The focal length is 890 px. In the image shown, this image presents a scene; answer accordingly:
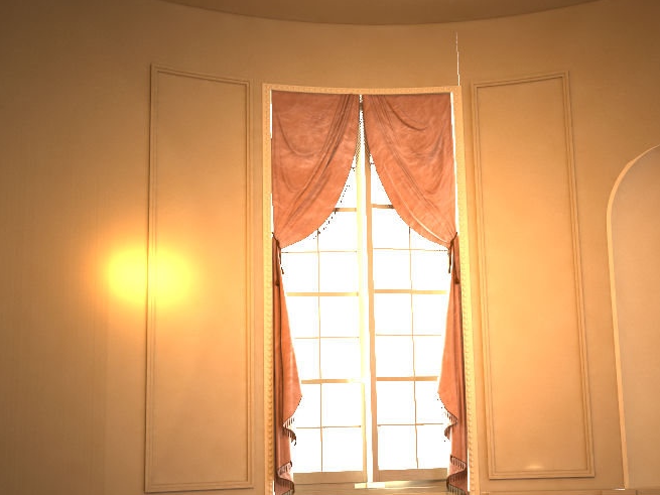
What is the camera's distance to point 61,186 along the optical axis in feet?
18.7

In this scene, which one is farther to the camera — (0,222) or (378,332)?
(378,332)

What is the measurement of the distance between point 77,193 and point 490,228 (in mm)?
2739

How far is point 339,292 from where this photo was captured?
21.0ft

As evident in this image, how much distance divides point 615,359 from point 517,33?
96.4 inches

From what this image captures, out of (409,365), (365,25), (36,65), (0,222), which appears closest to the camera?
(0,222)

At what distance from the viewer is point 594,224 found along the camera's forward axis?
5.98m

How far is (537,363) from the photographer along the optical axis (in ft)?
19.4

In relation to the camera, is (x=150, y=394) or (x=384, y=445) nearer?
(x=150, y=394)

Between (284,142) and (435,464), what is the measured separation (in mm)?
2490

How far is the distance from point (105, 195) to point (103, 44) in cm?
101

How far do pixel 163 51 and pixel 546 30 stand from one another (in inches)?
106

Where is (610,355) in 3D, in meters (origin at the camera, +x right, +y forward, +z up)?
(1.85, 5.75, -0.71)

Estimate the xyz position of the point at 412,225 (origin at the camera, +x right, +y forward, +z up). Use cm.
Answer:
(59, 634, 16)

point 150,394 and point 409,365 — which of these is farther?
point 409,365

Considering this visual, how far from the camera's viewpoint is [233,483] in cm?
576

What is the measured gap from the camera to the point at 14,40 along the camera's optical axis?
5703 mm

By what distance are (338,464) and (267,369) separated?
0.84m

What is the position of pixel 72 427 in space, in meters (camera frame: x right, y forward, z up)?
(-1.54, 5.43, -1.08)

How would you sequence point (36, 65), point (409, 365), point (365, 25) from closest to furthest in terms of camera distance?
point (36, 65)
point (409, 365)
point (365, 25)

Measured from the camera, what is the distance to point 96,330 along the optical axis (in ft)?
18.5

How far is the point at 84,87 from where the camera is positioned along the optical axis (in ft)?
19.4

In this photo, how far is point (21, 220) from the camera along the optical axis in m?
5.50
